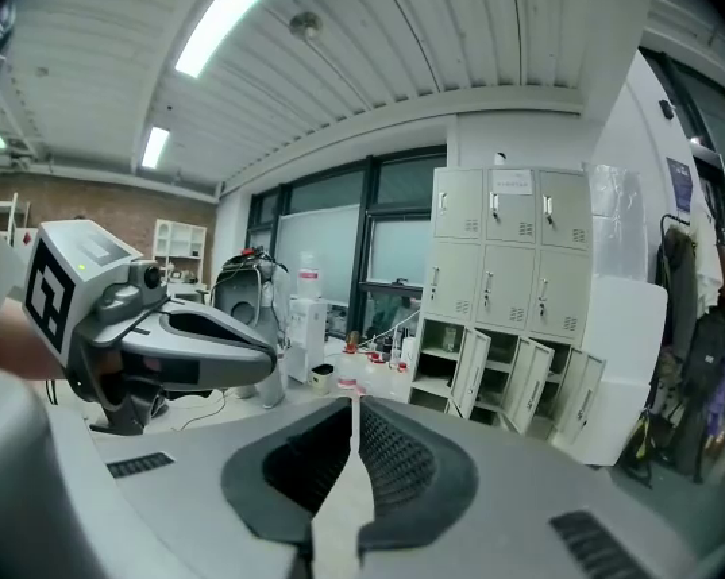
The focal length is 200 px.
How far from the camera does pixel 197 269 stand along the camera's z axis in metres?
3.708

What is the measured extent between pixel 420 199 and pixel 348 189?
1.022 meters

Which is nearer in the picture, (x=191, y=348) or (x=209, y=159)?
(x=191, y=348)

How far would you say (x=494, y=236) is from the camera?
102.2 cm

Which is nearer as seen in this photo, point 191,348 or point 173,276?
point 191,348

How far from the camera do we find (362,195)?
2.305 metres

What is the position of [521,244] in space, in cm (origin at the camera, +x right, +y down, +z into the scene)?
(86.1, -24.5, 94.5)

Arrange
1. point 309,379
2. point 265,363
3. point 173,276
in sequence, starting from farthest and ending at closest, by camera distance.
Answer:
point 173,276 → point 309,379 → point 265,363

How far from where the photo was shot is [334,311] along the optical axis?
2.628 m

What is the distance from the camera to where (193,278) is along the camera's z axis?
343.1 centimetres

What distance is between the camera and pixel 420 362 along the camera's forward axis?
141.6 cm

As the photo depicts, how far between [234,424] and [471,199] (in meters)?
1.371

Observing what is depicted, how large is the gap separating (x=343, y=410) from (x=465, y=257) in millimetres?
1201

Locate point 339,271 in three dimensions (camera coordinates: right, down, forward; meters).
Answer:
(-0.286, -0.220, 2.537)

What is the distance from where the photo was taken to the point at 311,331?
198.3 cm

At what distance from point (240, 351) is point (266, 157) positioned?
12.744 ft

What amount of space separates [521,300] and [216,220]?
5.484 metres

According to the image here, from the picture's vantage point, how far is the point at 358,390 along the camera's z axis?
1653 millimetres

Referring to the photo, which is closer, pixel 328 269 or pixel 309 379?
pixel 309 379

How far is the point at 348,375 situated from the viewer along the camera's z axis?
1718 millimetres

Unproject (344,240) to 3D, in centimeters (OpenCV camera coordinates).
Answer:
(-21.7, -61.0, 252.0)

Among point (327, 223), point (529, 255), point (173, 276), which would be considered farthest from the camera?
point (173, 276)

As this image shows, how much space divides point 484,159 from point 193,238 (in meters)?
5.102
